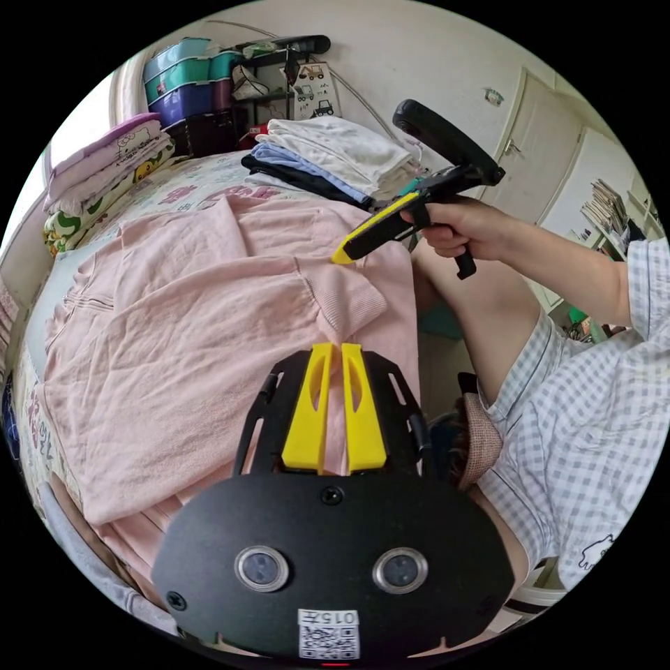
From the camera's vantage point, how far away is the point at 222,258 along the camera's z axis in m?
0.28

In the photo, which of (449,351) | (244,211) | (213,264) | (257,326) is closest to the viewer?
(257,326)

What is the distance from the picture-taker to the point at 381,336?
262 millimetres

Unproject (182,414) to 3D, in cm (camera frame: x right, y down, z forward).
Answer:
(-17.1, 8.0, 16.9)

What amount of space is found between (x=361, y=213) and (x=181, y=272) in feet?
1.29

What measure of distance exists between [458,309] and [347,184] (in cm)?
44.7

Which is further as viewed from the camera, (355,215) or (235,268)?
(355,215)

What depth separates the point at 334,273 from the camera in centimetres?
28.3

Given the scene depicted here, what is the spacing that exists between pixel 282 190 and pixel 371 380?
2.169 feet

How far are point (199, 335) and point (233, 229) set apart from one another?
0.23m

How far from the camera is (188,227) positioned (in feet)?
1.05

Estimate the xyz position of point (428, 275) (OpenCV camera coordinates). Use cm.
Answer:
(22.5, -16.4, 43.4)

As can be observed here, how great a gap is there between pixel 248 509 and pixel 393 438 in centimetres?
5.5

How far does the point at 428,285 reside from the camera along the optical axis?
462 millimetres

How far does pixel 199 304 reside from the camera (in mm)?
240

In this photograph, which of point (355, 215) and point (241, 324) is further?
point (355, 215)

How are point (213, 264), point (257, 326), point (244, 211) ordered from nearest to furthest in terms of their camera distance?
1. point (257, 326)
2. point (213, 264)
3. point (244, 211)

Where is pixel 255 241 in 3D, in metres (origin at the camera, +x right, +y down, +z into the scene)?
(-0.148, -0.185, 0.314)

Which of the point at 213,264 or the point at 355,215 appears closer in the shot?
the point at 213,264

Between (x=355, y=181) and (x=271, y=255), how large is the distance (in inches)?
15.32

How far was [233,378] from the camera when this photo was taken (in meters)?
0.20

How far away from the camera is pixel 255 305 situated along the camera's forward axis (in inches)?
9.52

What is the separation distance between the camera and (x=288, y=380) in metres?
0.09
